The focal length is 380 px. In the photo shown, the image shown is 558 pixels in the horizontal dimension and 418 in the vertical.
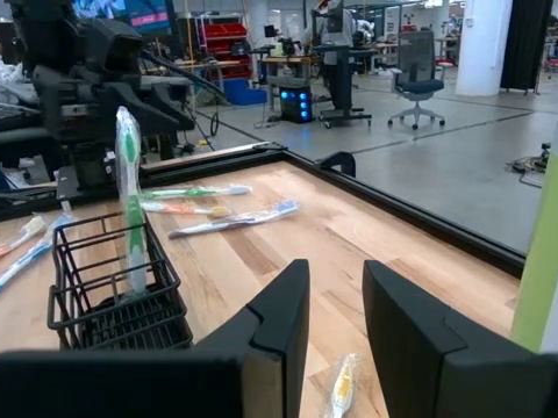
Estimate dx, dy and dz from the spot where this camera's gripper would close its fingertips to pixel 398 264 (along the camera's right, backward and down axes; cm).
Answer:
(12.0, -31.3, 4.4)

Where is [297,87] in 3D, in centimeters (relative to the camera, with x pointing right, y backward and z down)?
(25.1, -506.8, -163.7)

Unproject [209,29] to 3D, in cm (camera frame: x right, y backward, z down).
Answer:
(-90.1, -499.0, -236.2)

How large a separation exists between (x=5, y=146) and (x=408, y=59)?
457.2cm

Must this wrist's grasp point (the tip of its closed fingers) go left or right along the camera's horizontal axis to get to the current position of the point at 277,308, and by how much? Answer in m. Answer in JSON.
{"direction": "left", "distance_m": 0.017}

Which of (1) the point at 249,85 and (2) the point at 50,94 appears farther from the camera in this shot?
(1) the point at 249,85

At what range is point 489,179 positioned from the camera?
2.99 metres

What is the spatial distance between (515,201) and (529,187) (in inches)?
12.92

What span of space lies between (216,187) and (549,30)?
6686 millimetres

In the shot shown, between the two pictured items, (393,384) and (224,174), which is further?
(224,174)

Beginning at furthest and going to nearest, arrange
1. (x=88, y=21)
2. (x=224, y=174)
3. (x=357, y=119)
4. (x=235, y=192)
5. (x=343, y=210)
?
(x=357, y=119) → (x=224, y=174) → (x=235, y=192) → (x=343, y=210) → (x=88, y=21)

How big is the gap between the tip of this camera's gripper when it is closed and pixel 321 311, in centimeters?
26.4

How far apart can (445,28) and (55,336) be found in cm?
655.9

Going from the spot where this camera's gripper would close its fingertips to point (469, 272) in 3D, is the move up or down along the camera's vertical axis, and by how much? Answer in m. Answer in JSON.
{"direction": "down", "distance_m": 0.050}

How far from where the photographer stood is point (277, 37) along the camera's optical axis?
513.5cm

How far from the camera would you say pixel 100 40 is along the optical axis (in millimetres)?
405

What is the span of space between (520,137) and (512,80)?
226.9 centimetres

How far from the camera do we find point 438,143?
399.7 cm

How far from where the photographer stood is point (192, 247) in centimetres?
49.4

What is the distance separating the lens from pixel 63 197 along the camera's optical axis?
640 millimetres

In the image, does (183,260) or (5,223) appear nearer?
(183,260)

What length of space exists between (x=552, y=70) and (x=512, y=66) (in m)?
0.76

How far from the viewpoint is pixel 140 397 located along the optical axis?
3.6cm

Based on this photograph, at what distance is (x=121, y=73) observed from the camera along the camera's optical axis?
1.393 feet

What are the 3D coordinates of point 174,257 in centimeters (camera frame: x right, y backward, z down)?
(-12.8, -47.5, 6.0)

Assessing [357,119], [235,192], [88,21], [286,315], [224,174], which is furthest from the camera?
[357,119]

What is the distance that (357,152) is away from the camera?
12.748 feet
